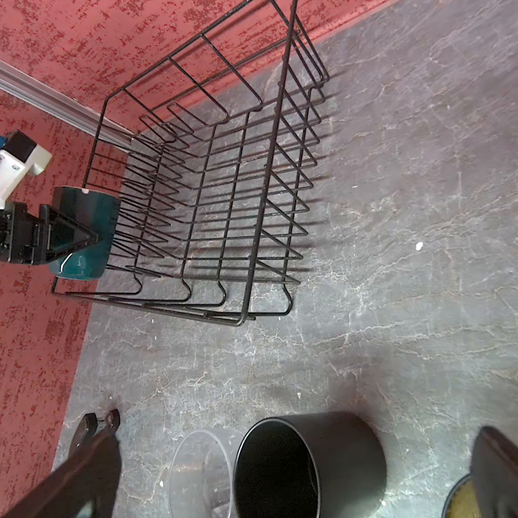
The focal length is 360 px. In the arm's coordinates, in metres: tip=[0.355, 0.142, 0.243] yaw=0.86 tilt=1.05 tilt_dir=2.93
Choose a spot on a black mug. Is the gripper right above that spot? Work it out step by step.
Black mug: at (319, 493)
Where the gripper would land: (497, 429)
Offset right in the picture: about -0.088 m
Offset up in the picture: about -0.035 m
Picture right, in the arm's axes = (cos(yaw), sin(yaw)) = (cos(0.86), sin(0.86)) = (0.652, 0.758)
Picture up, in the arm's axes = (-sin(yaw), cos(yaw)) = (-0.758, 0.652)
Move = offset right * picture right + offset up * picture up = -0.088 * (0.652, 0.758) + (-0.035) * (-0.758, 0.652) = (-0.031, -0.090) m
Goal = tip + move = (0.355, 0.142) + (-0.031, -0.090) = (0.324, 0.052) m
Distance to move = sqrt((-0.031)^2 + (-0.090)^2) = 0.095 m
Lined up (within 0.02 m)? 0.095 >= 0.02, so no
